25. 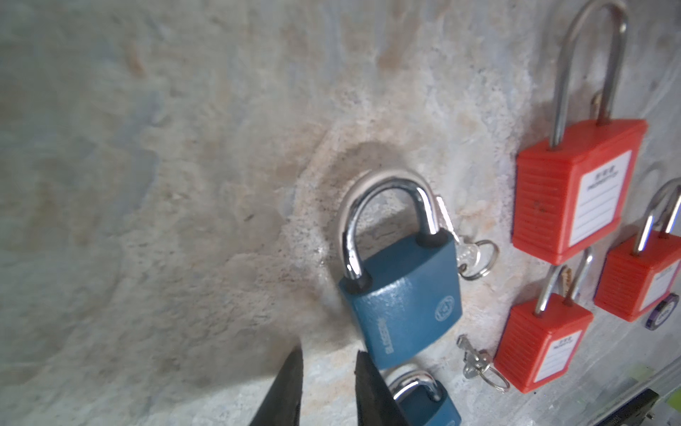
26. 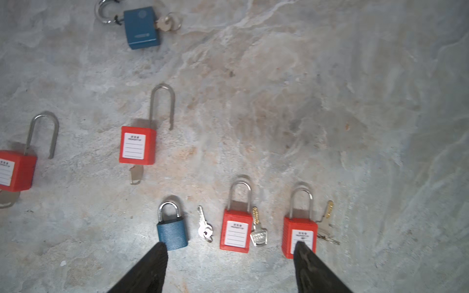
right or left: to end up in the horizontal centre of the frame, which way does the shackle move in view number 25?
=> Left.
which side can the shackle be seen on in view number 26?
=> Left.
